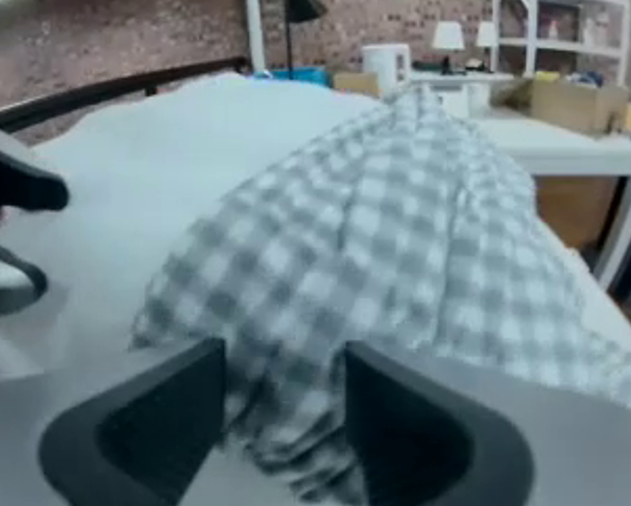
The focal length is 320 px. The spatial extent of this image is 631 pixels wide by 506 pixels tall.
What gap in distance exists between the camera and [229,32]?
2402mm

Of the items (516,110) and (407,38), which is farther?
(407,38)

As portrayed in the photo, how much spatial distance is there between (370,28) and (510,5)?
1290 mm

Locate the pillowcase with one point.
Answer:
(405, 236)

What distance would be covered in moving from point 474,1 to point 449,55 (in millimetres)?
540

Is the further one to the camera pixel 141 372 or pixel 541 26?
pixel 541 26

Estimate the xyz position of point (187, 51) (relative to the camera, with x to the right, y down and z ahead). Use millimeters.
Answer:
(-1234, -1936, 2520)

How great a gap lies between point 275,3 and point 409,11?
1192 mm

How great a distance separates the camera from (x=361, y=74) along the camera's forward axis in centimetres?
71.8

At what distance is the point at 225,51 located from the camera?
2508mm

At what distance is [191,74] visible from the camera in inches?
65.77

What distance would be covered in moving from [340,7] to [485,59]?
1.366m

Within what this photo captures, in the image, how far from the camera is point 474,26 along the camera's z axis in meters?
2.198

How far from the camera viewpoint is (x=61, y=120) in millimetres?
3041

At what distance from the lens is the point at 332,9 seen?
2.239 metres

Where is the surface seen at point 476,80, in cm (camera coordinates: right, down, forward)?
(111.1, -109.7, 181.7)

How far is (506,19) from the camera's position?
2.104m

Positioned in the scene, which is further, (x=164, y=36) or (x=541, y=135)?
(x=164, y=36)
